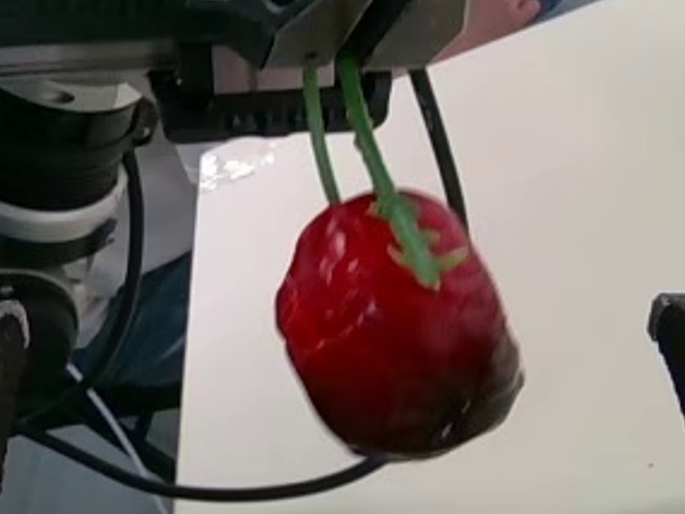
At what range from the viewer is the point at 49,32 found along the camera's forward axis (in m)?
0.157

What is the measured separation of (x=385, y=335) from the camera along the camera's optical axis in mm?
94

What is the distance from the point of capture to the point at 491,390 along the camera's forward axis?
0.099m

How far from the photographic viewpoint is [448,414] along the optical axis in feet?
0.320

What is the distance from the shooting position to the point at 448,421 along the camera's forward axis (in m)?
0.098

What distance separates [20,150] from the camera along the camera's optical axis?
0.286 meters

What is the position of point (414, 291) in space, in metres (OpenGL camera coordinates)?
(0.007, -0.003, -0.094)

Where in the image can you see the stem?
(371, 152)

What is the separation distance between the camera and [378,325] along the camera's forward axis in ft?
0.308

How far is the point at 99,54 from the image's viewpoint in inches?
6.27
